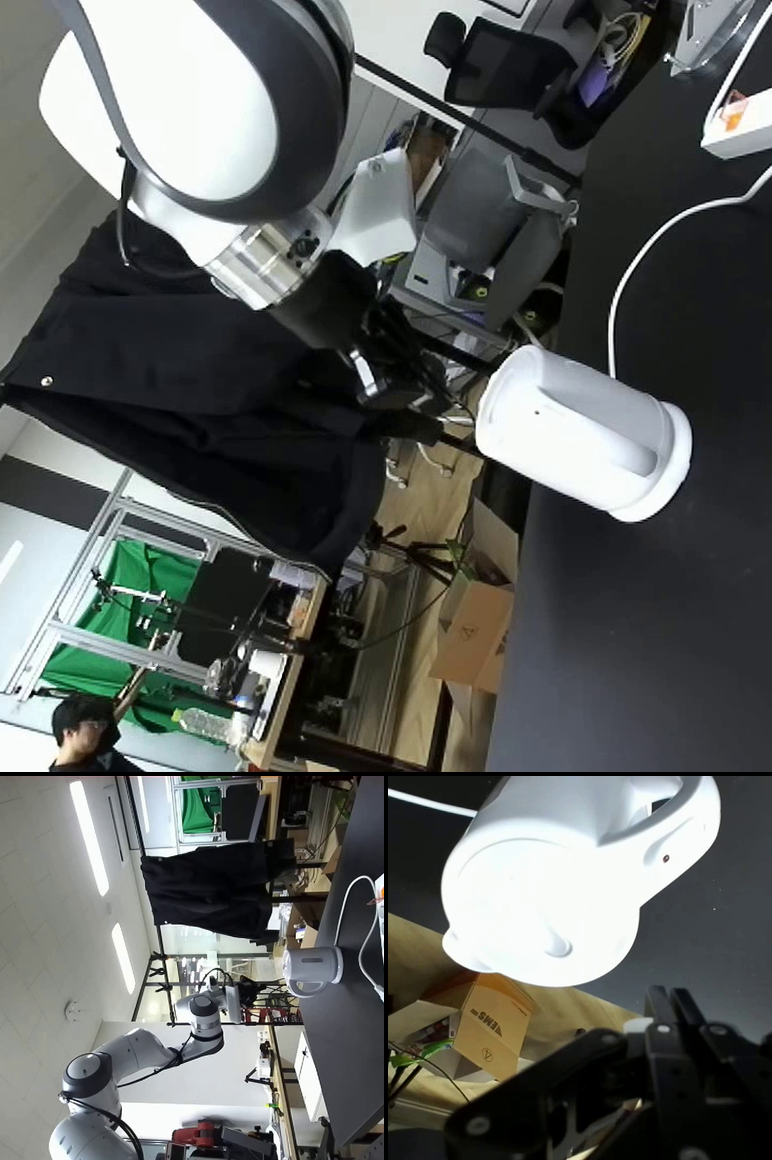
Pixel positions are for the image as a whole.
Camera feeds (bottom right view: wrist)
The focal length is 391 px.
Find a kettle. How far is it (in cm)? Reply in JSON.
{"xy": [537, 909], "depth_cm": 23.2}
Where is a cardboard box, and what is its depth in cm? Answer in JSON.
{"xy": [495, 1021], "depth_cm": 152.1}
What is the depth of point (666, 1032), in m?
0.13
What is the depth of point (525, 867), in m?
0.22
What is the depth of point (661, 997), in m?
0.16
